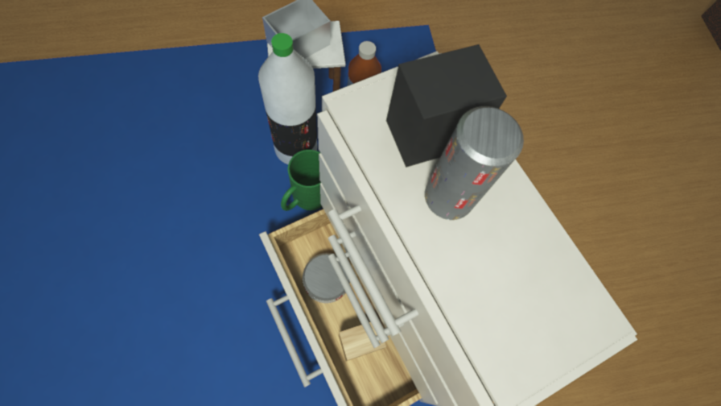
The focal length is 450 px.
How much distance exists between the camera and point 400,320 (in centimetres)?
47.0

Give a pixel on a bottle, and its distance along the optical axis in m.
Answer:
(289, 99), 0.697 m

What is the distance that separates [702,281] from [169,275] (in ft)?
5.62

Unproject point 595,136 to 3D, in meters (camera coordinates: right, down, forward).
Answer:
(0.916, -0.259, 1.748)

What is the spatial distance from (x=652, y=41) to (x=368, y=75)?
1.74 metres

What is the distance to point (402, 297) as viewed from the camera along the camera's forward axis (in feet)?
1.67

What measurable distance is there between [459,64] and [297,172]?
496 millimetres

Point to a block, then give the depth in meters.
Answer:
(357, 342), 0.727 meters

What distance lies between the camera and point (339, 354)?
0.78 m

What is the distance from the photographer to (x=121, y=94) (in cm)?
94.4

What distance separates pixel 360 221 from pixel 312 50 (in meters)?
0.41

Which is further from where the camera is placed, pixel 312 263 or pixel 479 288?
pixel 312 263

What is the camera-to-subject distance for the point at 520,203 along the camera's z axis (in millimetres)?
475

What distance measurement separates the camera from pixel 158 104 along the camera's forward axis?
0.94 metres

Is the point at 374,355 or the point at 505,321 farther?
the point at 374,355

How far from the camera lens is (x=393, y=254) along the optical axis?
464mm

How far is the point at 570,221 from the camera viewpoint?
5.278ft

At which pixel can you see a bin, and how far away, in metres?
[298,24], 0.840 metres

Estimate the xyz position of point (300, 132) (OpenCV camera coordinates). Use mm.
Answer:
(-106, -125, 797)

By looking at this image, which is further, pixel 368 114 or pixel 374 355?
pixel 374 355

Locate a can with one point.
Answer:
(473, 161)
